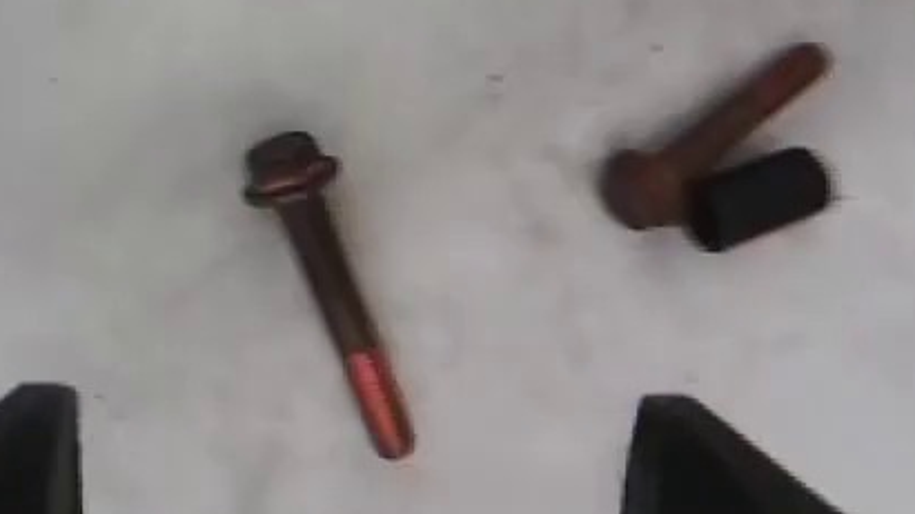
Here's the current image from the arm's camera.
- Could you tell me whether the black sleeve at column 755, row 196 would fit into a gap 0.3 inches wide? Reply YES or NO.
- NO.
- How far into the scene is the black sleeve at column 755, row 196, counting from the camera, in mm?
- Roughly 257 millimetres.
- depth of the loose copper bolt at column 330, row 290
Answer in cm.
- Roughly 22.9 centimetres.
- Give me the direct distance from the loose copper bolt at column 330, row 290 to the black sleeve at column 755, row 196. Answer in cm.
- Roughly 10.4 centimetres.
